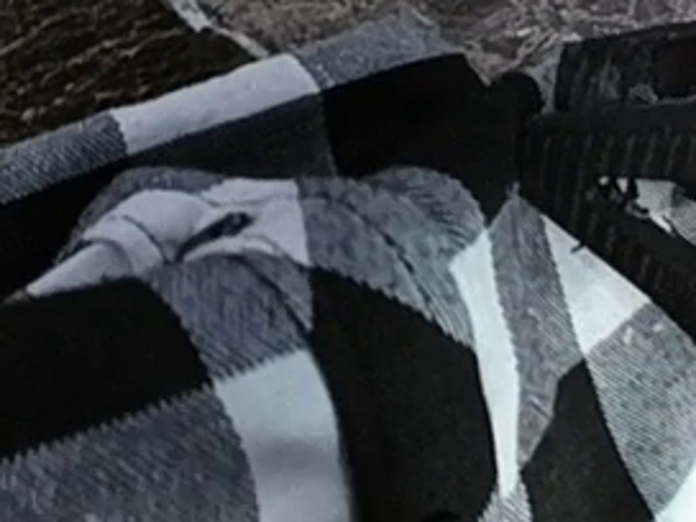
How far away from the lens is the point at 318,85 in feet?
0.54

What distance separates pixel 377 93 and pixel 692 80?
61 mm

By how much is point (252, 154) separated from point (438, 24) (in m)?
0.07

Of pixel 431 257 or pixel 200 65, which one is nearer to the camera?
pixel 431 257

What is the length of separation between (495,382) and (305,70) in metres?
0.07

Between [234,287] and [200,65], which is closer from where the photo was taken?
[234,287]

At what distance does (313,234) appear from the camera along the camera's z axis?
10.8 cm

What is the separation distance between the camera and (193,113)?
15.3cm

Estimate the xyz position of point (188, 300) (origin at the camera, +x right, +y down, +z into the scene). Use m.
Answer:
(-0.018, 0.005, 0.097)

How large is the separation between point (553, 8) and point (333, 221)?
137mm

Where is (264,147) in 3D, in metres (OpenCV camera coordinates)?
(-0.015, -0.021, 0.160)

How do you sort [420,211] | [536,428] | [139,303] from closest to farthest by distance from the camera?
1. [139,303]
2. [420,211]
3. [536,428]

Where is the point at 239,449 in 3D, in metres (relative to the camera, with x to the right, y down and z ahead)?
(-0.012, 0.021, 0.094)

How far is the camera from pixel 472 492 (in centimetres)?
11.6

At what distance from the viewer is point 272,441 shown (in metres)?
0.10

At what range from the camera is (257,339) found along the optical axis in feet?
0.32

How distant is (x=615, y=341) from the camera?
0.16 m

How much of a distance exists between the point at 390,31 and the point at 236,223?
83 mm

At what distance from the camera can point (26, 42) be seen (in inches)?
5.78

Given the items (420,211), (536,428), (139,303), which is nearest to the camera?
(139,303)

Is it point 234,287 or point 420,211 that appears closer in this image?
point 234,287

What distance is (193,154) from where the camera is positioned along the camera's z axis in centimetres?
15.2

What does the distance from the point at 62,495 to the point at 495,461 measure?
62 mm
